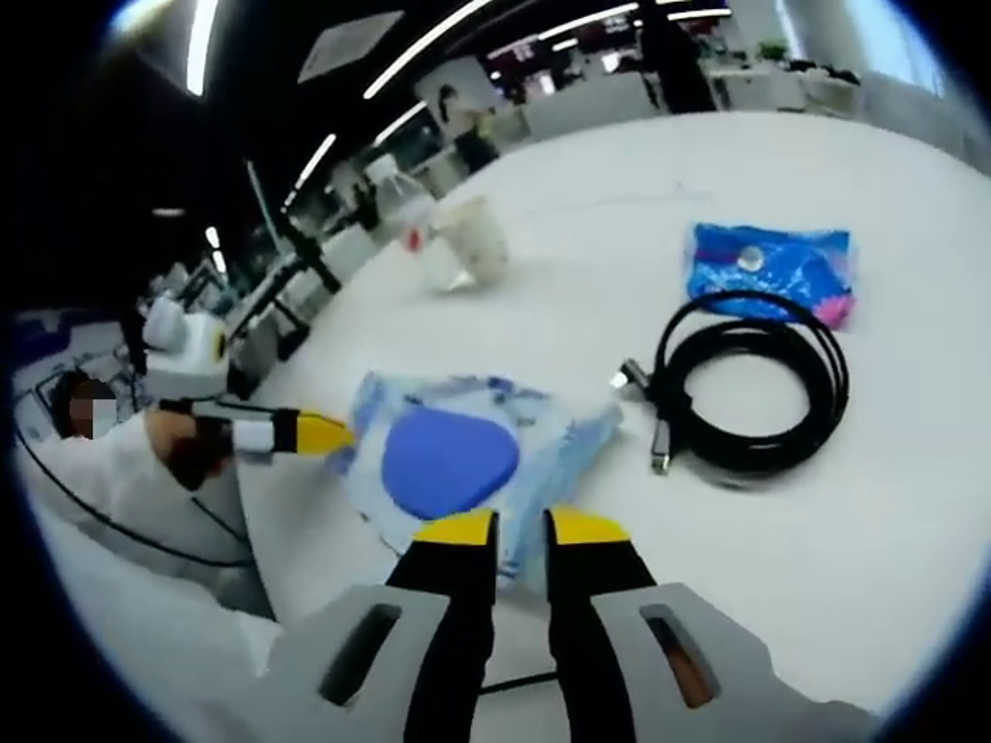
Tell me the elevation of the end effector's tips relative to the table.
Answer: 34 mm.
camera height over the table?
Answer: 155 mm.
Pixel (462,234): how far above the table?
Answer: 67 mm.
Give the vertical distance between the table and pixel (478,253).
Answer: 41 mm.
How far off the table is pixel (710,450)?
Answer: 15 mm.
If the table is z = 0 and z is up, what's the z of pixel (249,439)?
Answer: 93 mm.
